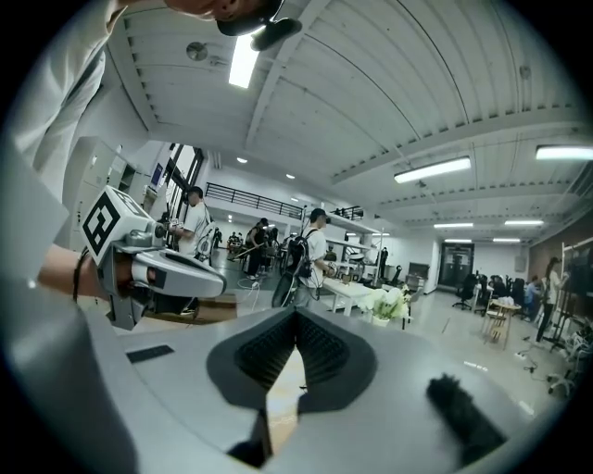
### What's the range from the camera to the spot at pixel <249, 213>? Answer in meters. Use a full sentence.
In camera coordinates, the spot at pixel <249, 213> has a depth of 5.35 meters.

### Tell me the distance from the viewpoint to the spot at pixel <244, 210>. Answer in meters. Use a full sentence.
The range from the camera to the spot at pixel <244, 210> is 5.35 meters.

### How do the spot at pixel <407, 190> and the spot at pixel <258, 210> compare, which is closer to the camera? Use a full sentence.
Checking the spot at pixel <407, 190> against the spot at pixel <258, 210>, the one with less depth is the spot at pixel <407, 190>.

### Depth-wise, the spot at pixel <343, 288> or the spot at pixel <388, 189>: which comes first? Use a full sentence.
The spot at pixel <343, 288> and the spot at pixel <388, 189> differ in depth, and the closer of them is the spot at pixel <343, 288>.

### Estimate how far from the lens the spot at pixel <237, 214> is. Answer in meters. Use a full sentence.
From the lens, the spot at pixel <237, 214> is about 5.35 meters away.

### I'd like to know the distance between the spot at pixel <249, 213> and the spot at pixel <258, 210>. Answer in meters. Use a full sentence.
The distance of the spot at pixel <249, 213> from the spot at pixel <258, 210> is about 0.37 meters.

